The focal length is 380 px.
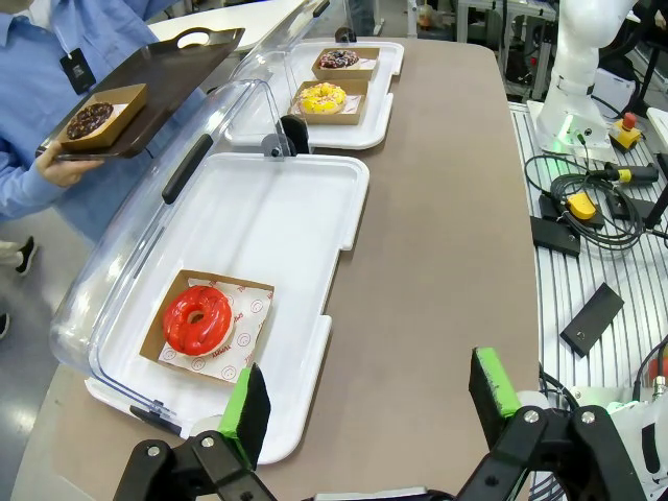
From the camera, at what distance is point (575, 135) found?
0.77 meters

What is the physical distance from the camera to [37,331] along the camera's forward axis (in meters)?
1.55

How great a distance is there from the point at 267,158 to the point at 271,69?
0.498 feet

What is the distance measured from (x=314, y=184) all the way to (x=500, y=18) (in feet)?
8.31

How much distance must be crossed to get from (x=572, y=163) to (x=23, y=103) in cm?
117.0

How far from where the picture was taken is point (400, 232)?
524mm

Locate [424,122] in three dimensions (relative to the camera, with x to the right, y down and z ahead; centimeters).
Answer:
(17.2, -25.1, 67.4)

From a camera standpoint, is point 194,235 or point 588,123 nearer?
point 194,235

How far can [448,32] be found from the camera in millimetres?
2206

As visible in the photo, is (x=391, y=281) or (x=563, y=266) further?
(x=563, y=266)

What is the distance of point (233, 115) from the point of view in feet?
1.37

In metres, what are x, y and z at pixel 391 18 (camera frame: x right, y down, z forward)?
(0.570, -2.307, 3.157)

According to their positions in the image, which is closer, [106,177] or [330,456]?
[330,456]

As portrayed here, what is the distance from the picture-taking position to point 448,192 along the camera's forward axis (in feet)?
1.84

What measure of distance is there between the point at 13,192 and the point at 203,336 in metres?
0.43

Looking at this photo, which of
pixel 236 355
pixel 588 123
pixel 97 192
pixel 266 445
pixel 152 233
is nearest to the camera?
pixel 152 233

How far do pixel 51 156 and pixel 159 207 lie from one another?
0.30m

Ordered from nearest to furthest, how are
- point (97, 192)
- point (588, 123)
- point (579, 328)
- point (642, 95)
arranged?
point (579, 328)
point (97, 192)
point (588, 123)
point (642, 95)

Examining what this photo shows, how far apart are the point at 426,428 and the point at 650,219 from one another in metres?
0.58

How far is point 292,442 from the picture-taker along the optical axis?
1.137ft

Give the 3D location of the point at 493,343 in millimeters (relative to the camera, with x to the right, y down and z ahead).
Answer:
(188, 104, 412)

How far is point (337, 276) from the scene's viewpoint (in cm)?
49.2

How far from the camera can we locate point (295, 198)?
575 mm
